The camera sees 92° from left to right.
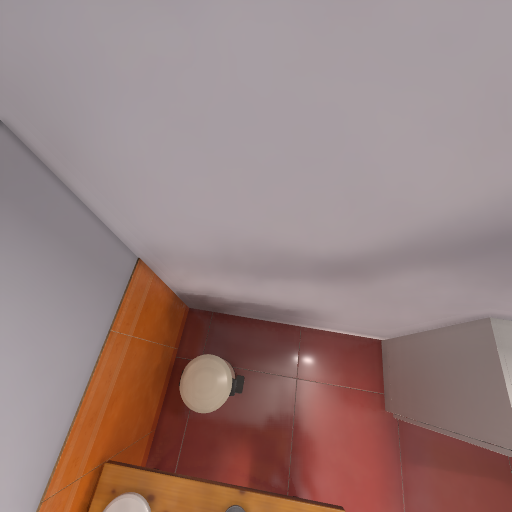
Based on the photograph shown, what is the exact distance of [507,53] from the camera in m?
0.233

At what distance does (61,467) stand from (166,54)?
1.004 metres

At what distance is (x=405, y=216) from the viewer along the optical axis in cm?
46.8

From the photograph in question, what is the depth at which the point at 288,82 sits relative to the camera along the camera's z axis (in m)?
0.287

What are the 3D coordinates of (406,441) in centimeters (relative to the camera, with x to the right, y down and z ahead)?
(85.3, 105.1, 138.2)

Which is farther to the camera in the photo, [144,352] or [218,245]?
[144,352]

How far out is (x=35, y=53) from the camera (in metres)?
0.304

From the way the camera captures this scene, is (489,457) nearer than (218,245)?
No

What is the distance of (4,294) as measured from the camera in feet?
1.512

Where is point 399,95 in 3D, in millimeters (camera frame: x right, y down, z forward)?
(165, -185, 281)

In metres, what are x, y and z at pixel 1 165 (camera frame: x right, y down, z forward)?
(-0.441, -0.157, 0.423)

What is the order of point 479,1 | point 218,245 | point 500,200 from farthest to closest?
point 218,245
point 500,200
point 479,1

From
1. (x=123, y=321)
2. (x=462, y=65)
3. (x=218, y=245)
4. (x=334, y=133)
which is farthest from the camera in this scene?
(x=123, y=321)

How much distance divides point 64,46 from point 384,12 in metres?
0.353

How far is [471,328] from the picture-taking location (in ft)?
3.118

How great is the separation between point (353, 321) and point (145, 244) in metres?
1.069

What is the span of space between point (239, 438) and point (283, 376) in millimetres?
408

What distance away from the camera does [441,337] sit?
1.096 meters

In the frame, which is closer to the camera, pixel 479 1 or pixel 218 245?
pixel 479 1

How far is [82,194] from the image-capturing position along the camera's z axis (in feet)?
1.908

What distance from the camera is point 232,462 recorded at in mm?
1324

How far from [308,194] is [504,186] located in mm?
292

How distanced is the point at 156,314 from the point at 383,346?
54.78 inches
